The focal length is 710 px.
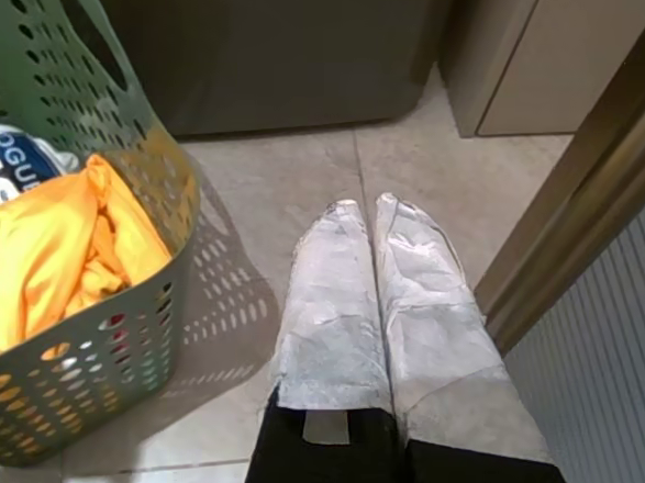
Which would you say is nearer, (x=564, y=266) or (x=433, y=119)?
(x=564, y=266)

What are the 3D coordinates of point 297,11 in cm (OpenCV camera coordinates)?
(-2.4, -22.9, 71.1)

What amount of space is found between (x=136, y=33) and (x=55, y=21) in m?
0.119

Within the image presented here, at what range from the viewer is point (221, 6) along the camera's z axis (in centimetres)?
68.5

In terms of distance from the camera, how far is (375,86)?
33.01 inches

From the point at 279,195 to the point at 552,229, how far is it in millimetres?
442

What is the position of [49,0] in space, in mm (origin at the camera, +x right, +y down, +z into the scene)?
(-221, -196, 575)

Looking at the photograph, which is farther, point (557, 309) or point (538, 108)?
point (538, 108)

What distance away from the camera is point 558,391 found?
556mm

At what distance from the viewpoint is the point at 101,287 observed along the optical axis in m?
0.621

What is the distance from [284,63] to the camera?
2.540 ft

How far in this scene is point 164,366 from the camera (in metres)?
0.645

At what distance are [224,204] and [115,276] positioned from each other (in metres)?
0.232

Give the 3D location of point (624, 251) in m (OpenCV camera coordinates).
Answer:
(0.188, 0.007, 0.444)

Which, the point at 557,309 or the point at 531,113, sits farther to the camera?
the point at 531,113

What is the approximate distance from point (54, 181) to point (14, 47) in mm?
136

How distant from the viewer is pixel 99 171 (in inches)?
26.17

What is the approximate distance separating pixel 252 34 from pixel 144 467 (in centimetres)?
44.4

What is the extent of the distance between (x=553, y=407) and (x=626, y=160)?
25.5 cm

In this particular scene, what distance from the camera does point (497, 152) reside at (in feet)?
3.028

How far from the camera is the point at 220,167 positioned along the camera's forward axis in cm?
85.8
